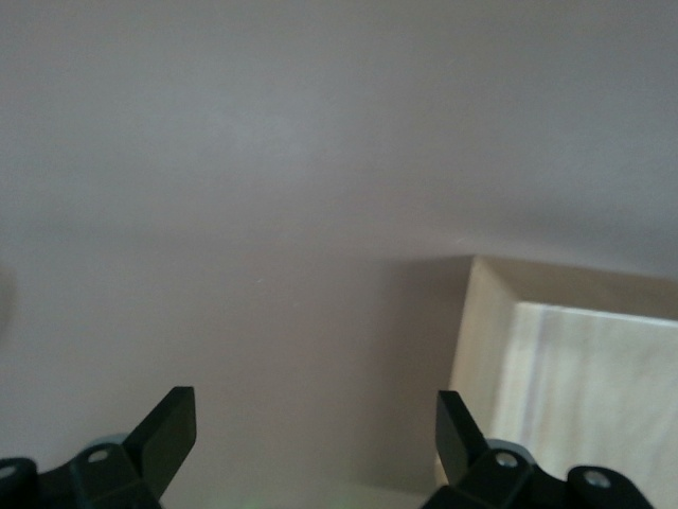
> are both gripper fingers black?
Yes, both are
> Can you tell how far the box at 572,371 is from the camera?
About 0.384 m
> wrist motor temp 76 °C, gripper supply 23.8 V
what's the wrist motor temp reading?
76 °C
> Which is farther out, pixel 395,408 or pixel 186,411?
Pixel 395,408
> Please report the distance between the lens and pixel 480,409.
About 0.458 m
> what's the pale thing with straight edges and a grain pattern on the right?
A wooden box or block
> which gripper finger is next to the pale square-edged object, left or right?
The right gripper finger is next to the pale object.
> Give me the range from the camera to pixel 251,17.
About 0.559 m
